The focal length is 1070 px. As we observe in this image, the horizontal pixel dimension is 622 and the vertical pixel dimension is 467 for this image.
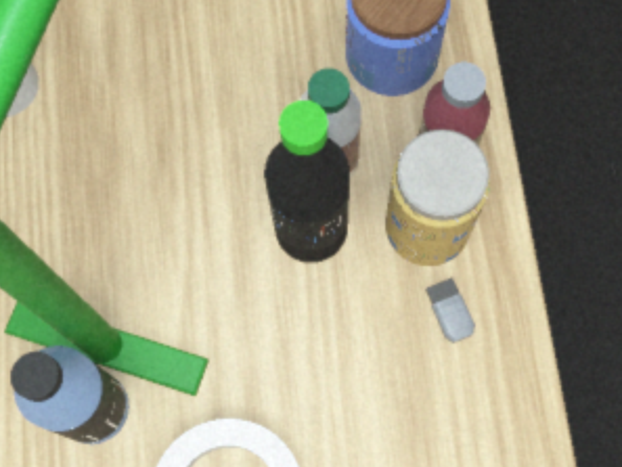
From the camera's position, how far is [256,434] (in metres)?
0.810

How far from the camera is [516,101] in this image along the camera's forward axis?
5.255 ft

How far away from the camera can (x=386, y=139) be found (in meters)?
0.898

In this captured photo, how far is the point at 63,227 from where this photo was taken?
2.898ft

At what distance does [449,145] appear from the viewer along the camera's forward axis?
0.748 meters

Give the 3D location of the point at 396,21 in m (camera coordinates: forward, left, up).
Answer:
(0.797, -0.065, 0.159)

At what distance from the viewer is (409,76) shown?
0.867m

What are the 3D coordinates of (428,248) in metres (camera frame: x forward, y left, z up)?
(0.808, -0.089, -0.011)

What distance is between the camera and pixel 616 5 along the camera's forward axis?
1642mm

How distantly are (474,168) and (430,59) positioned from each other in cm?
15.0

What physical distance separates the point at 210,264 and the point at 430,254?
18.0 centimetres

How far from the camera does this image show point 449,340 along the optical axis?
0.842m

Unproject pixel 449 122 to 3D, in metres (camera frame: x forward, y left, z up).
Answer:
(0.775, -0.101, 0.081)

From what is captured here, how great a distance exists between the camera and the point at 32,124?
2.982 ft
